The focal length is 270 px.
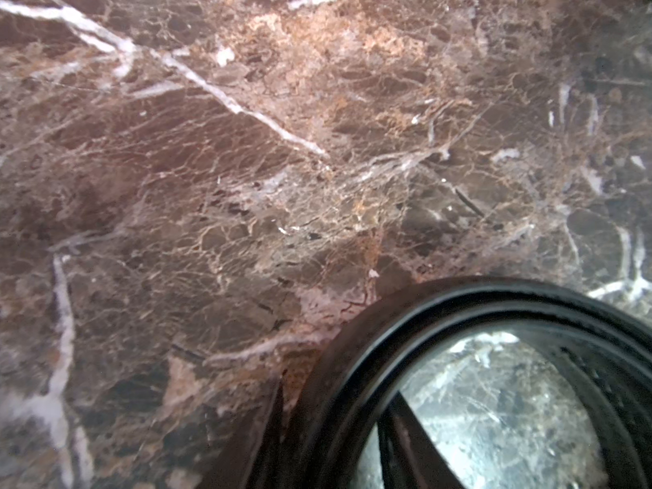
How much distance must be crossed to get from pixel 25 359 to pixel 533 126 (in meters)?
0.232

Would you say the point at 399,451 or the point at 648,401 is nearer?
the point at 399,451

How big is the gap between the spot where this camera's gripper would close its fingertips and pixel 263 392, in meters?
0.025

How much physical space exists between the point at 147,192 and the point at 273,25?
0.301ft

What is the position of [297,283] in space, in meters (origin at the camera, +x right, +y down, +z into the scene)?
(-0.011, 0.014, 0.111)

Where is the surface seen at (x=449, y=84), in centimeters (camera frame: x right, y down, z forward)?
(6.2, -7.5, 13.5)

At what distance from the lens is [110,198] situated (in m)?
0.107

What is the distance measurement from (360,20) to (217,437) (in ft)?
0.594

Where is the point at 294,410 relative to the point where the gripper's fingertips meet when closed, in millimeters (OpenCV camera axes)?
(-11, 3, -3)

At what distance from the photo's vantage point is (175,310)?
10.4cm

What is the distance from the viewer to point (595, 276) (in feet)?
0.422

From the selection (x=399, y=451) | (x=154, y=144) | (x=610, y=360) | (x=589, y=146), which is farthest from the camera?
(x=589, y=146)

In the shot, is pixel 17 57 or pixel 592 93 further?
pixel 592 93

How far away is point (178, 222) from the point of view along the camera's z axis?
109 mm

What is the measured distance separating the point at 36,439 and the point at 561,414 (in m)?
0.194

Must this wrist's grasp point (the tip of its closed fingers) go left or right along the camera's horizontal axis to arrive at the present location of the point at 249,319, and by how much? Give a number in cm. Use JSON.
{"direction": "left", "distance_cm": 3.0}

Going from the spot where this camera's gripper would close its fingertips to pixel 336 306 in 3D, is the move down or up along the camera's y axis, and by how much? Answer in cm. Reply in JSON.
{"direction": "up", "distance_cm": 2.5}

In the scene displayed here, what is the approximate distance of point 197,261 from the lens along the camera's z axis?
4.22 inches

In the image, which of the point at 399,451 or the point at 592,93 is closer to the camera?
the point at 399,451

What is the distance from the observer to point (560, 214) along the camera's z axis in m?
0.131

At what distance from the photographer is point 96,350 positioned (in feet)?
0.324

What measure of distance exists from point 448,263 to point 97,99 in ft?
0.529

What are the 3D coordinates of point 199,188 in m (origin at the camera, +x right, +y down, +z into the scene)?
(-0.052, -0.021, 0.112)

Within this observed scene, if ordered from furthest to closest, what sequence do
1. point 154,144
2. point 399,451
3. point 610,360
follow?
1. point 154,144
2. point 610,360
3. point 399,451

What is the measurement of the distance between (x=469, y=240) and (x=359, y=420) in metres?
0.087

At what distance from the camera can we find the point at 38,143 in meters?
0.107

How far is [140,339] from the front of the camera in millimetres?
101
